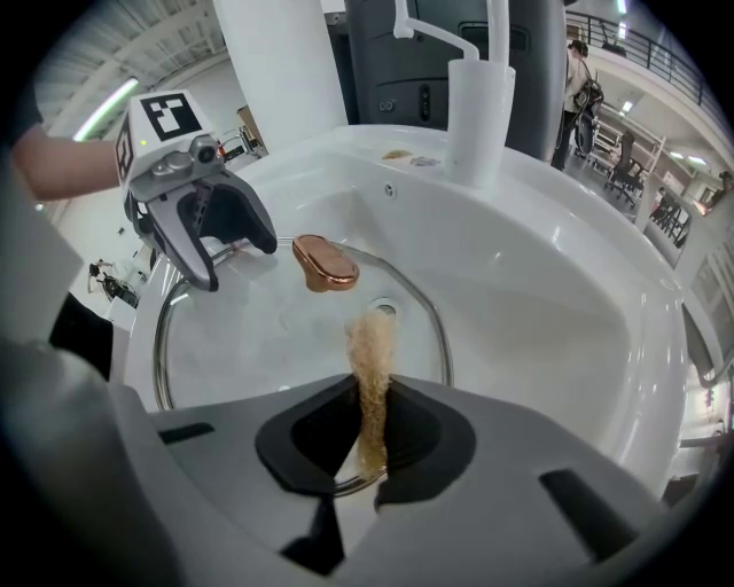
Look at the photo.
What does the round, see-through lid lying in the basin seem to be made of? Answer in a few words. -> Glass with a metal rim.
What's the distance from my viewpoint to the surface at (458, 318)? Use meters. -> about 0.212 m
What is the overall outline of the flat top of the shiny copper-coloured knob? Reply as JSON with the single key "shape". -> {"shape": "oval"}
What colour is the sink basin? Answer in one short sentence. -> The sink basin is white.
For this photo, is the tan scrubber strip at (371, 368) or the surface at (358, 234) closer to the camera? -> the tan scrubber strip at (371, 368)
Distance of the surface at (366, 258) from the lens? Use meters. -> about 0.324 m
